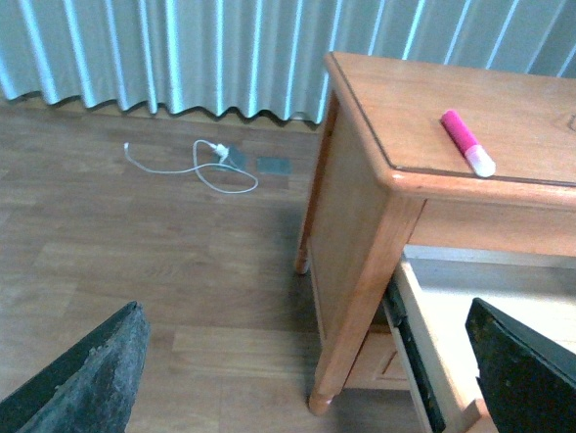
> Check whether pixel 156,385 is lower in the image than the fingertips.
Yes.
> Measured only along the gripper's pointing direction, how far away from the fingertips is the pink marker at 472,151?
29.1 centimeters along the approach axis.
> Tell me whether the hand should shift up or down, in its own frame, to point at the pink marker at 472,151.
Shift down.
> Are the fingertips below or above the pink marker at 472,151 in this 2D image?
The fingertips appear below the pink marker at 472,151 in the 2D image.
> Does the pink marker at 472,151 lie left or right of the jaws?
Easy: right.
